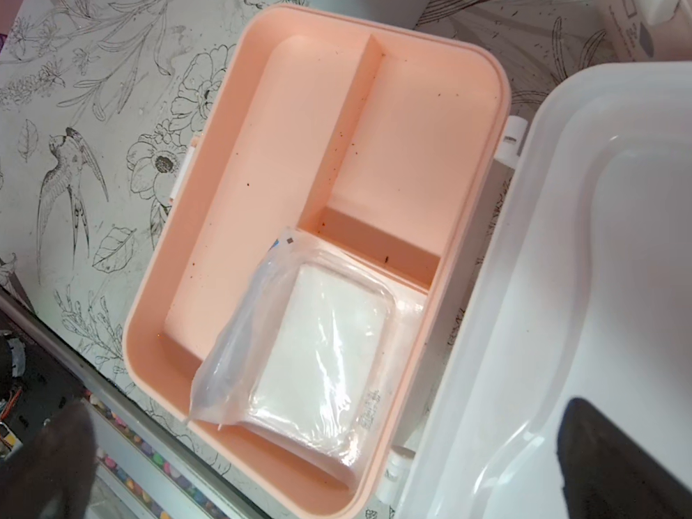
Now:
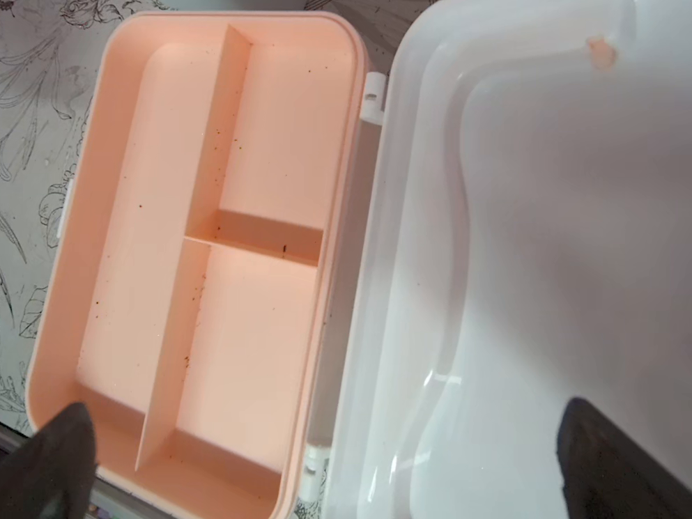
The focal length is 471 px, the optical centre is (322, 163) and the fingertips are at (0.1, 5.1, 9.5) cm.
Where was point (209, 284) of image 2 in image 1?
[305, 273]
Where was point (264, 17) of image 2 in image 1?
[410, 36]
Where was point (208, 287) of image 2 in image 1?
[304, 275]
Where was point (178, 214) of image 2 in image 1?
[291, 206]
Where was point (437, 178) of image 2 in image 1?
[566, 229]
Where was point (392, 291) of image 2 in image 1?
[496, 327]
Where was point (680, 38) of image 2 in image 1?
out of view
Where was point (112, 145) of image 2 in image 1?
[232, 122]
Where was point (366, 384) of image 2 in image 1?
[456, 409]
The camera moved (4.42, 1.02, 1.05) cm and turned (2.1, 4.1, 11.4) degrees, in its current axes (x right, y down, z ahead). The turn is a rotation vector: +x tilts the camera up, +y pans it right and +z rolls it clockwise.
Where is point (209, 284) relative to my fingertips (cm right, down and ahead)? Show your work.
Match in image 1: (305, 273)
Lens distortion: small
With the camera's turn undone = (305, 273) rotated by (-2.1, -4.1, -11.4) degrees = (295, 296)
Disparity in x = 295 - 209 = 86 px
Pixels from centre = 295 - 322 = -27 px
Depth = (focal length · move right - pixels from centre · move ahead) / disparity = (471 · 4.42 - (-27) · 1.05) / 86 = (2081.82 - (-28.35)) / 86 = 2110.17 / 86 = 24.5 cm
Right of the camera ≈ -5.9 cm
Down from the camera ≈ 5.9 cm
Offset = (right, down, depth) - fingertips = (-5.9, 5.9, 24.5) - (0.1, 5.1, 9.5) = (-6.0, 0.8, 15.0) cm
Between the fingers? no
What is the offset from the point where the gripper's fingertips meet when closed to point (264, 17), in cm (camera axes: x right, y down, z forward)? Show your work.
Match in image 1: (410, 36)
Lens distortion: small
With the camera's turn undone = (410, 36) rotated by (-2.1, -4.1, -11.4) degrees = (351, 44)
Disparity in x = 351 - 264 = 87 px
Pixels from centre = 351 - 322 = 29 px
Depth = (focal length · move right - pixels from centre · move ahead) / disparity = (471 · 4.42 - 29 · 1.05) / 87 = (2081.82 - 30.45) / 87 = 2051.37 / 87 = 23.6 cm
Right of the camera ≈ -2.9 cm
Down from the camera ≈ -6.8 cm
Offset = (right, down, depth) - fingertips = (-2.9, -6.8, 23.6) - (0.1, 5.1, 9.5) = (-3.0, -11.9, 14.1) cm
Between the fingers? no
